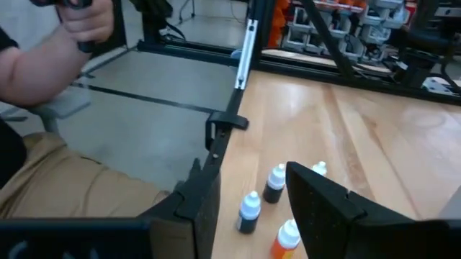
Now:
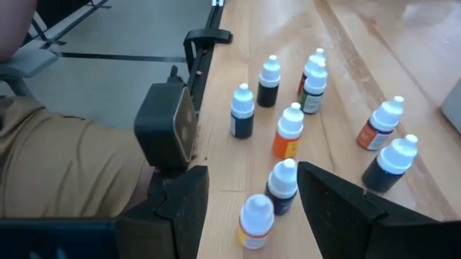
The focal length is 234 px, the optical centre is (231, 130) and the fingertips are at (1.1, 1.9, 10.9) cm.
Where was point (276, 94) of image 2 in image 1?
[280, 194]
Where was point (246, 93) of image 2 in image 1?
[255, 200]
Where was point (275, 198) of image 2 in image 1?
out of view
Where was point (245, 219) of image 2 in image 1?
out of view
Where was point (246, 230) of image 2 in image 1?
out of view
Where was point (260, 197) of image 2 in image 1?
out of view
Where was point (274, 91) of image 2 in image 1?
[279, 192]
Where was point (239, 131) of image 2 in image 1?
[244, 228]
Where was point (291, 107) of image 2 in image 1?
[290, 223]
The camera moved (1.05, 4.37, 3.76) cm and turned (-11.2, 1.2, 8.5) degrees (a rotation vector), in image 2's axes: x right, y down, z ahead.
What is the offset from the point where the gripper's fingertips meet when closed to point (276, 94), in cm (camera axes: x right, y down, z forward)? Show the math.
In image 1: (280, 194)
Lens distortion: small
With the camera's turn undone = (280, 194) rotated by (11.2, -1.2, -8.5) degrees = (279, 140)
Disparity in y = 140 − 94 = 46 px
Pixels from centre = 140 − 130 = 10 px
Depth = (focal length × move down − pixels from centre × move ahead) ÷ disparity = (234 × 4.37 − 10 × 3.76) ÷ 46 = (1022.58 − 37.6) ÷ 46 = 984.98 ÷ 46 = 21.4 cm
Right of the camera = (x − centre x) × depth ÷ focal length = (276 − 231) × 21.4 ÷ 234 = 4.1 cm
Down from the camera = (y − centre y) × depth ÷ focal length = (94 − 130) × 21.4 ÷ 234 = -3.3 cm
From the fingertips = (right, down, depth) − fingertips = (4.1, -3.3, 21.4) − (1.1, 1.9, 10.9) = (3.0, -5.2, 10.5) cm
Would the fingertips close on that exact spot? no
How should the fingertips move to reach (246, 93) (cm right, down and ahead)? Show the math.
In image 1: (255, 200)
Lens distortion: small
With the camera's turn undone = (255, 200) rotated by (11.2, -1.2, -8.5) degrees = (256, 149)
Disparity in y = 149 − 93 = 56 px
Pixels from centre = 149 − 130 = 19 px
Depth = (focal length × move down − pixels from centre × move ahead) ÷ disparity = (234 × 4.37 − 19 × 3.76) ÷ 56 = (1022.58 − 71.44) ÷ 56 = 951.14 ÷ 56 = 17.0 cm
Right of the camera = (x − centre x) × depth ÷ focal length = (246 − 231) × 17.0 ÷ 234 = 1.1 cm
Down from the camera = (y − centre y) × depth ÷ focal length = (93 − 130) × 17.0 ÷ 234 = -2.7 cm
From the fingertips = (right, down, depth) − fingertips = (1.1, -2.7, 17.0) − (1.1, 1.9, 10.9) = (0.0, -4.6, 6.1) cm
Would the fingertips close on that exact spot? no
